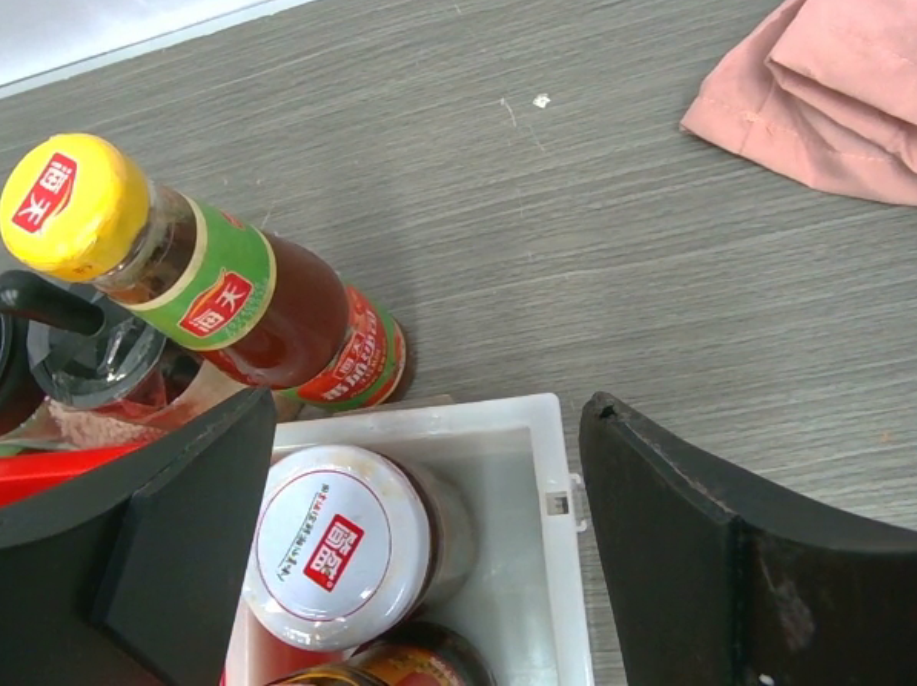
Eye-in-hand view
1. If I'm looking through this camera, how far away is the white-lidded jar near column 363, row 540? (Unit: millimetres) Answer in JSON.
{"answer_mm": 199}
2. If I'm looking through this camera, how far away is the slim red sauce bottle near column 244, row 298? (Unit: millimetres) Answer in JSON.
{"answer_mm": 189}
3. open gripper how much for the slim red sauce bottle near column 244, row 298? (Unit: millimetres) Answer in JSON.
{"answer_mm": 38}
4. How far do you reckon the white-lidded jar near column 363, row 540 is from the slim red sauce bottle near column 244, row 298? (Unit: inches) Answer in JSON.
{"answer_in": 3.1}
